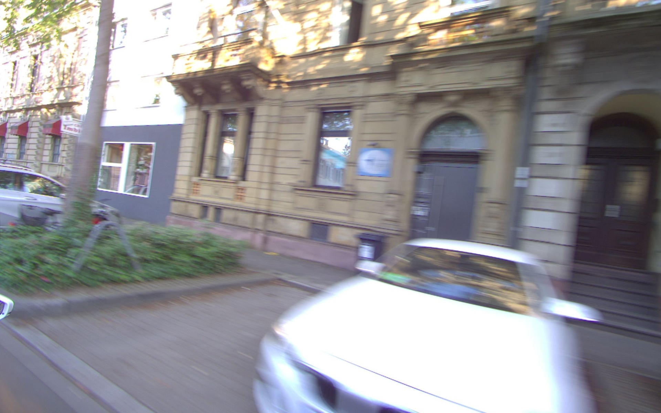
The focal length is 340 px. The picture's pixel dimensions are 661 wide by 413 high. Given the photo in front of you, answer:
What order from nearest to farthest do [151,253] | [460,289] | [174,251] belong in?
1. [460,289]
2. [151,253]
3. [174,251]

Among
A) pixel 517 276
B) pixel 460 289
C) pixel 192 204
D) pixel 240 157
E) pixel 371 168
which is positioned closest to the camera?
pixel 517 276

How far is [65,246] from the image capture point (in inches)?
181

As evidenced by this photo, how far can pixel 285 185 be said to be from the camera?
10.2m

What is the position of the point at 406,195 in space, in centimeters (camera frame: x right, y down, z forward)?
(180, -47, 815)

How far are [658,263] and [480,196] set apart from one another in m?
3.47

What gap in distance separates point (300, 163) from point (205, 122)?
4.83 metres

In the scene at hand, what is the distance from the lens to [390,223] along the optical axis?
26.3 feet

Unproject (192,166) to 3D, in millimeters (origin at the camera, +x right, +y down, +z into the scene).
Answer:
(-5008, -1708, 12219)

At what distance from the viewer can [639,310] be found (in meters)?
6.00

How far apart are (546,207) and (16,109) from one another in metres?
28.3

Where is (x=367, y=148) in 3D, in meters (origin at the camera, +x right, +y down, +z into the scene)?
(0.94, -1.69, 8.86)

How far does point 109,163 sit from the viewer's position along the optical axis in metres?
15.9

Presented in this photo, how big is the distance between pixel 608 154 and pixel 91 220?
989 centimetres

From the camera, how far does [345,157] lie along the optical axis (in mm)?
9815

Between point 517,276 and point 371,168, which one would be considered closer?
point 517,276

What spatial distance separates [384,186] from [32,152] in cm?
2215

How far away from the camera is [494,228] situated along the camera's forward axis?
6.86 meters

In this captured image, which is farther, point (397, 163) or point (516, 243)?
point (397, 163)

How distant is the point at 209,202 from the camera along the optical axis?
37.2 feet

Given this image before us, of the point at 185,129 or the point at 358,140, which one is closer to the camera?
the point at 358,140

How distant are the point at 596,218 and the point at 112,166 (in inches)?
698

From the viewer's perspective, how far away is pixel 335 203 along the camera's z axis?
30.1 feet
